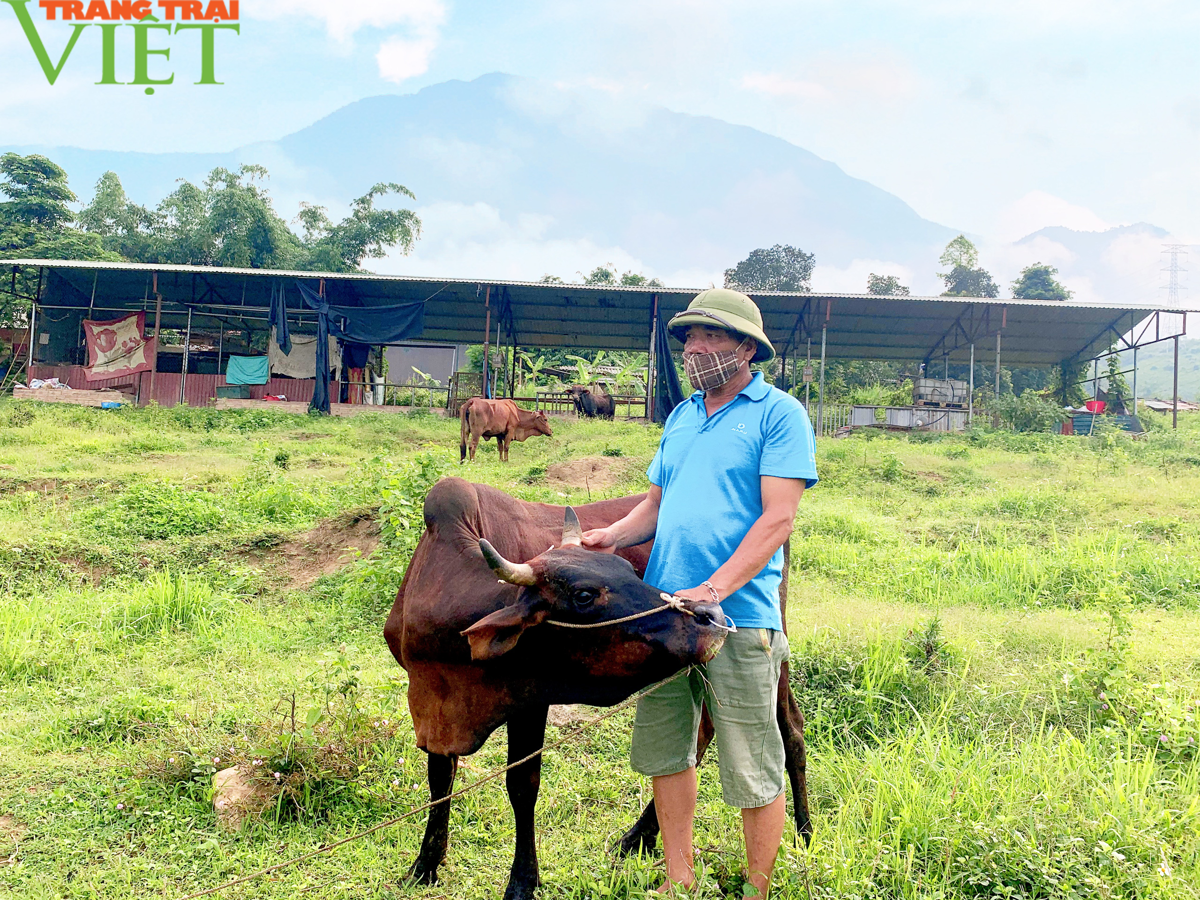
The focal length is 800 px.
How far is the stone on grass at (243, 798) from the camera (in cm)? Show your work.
Edges: (236, 765), (236, 831)
Real size ≈ 27.8 cm
Size in the image = 831 - 765 = 66 px
Distance from the camera = focal length × real size / size in the image = 800 × 27.8 / 66 = 337.0 cm
